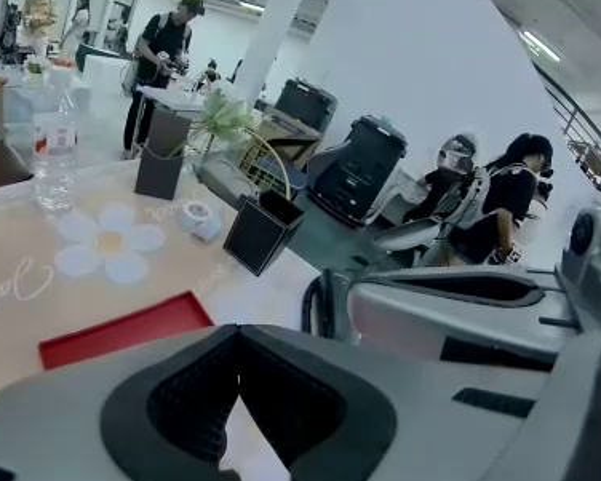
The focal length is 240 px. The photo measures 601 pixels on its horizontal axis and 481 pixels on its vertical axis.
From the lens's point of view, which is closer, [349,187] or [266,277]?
[266,277]

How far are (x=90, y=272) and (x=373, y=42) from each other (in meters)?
3.384

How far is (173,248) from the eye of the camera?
1.155ft

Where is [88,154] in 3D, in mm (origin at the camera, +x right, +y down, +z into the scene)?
(-1820, -734, 1488)

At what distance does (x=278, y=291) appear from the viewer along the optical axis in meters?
0.414

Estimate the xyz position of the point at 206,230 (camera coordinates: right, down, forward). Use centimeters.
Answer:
(-15.4, -1.4, 38.0)

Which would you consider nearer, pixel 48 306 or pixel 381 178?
pixel 48 306

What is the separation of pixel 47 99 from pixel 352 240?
239.0cm

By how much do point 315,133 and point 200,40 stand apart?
4200 millimetres

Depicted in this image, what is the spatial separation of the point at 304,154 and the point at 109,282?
196.7 centimetres

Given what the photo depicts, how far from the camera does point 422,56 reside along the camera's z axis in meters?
2.306

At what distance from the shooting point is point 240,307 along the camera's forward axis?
346 mm

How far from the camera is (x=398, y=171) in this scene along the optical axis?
2.737m

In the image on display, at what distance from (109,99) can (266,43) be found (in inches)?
96.87

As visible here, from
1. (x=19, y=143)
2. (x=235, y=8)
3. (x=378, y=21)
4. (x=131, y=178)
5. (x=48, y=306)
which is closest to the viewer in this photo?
(x=48, y=306)

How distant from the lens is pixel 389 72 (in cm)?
245.1

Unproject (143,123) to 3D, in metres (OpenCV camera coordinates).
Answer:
(-1.365, -1.040, 1.674)

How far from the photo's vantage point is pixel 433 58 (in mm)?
2287

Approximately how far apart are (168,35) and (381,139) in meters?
2.122

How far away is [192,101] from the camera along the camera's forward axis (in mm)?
1652

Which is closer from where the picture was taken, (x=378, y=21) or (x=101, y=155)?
(x=101, y=155)

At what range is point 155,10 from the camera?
2.917m

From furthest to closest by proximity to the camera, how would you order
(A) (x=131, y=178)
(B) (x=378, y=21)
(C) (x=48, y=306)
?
1. (B) (x=378, y=21)
2. (A) (x=131, y=178)
3. (C) (x=48, y=306)
